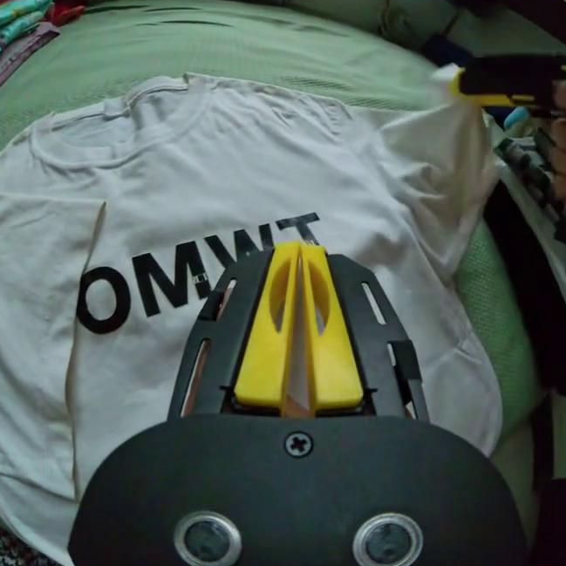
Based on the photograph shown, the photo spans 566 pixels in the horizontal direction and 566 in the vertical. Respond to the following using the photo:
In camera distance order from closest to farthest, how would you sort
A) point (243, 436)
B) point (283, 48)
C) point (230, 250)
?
point (243, 436)
point (230, 250)
point (283, 48)

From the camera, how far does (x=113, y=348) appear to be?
0.434 ft

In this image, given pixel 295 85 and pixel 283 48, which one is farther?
pixel 283 48

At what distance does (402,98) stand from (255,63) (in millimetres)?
299

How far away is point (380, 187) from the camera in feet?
0.734

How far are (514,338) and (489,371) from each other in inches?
3.24

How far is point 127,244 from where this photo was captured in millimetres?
150

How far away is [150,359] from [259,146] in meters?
0.202

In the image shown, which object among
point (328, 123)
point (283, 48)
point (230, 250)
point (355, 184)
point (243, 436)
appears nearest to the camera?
point (243, 436)

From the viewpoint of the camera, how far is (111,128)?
17.2cm

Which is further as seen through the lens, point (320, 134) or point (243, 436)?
point (320, 134)

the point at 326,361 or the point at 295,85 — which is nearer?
the point at 326,361

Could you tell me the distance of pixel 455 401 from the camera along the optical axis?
175 mm

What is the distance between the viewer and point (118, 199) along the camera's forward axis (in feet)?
0.507

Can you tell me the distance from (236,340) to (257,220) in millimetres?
127

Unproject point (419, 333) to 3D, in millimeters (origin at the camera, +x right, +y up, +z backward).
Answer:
(116, -46, -189)

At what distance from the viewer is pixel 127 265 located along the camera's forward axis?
0.147 m

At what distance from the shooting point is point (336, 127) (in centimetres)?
25.4

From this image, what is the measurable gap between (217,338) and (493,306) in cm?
31.3

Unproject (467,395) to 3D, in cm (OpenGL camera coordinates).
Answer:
(17.1, -11.2, -17.8)

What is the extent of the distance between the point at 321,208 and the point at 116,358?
0.192m

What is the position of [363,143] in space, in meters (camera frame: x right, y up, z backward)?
(0.095, 0.168, -0.254)

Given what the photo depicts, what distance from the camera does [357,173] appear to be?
228 millimetres
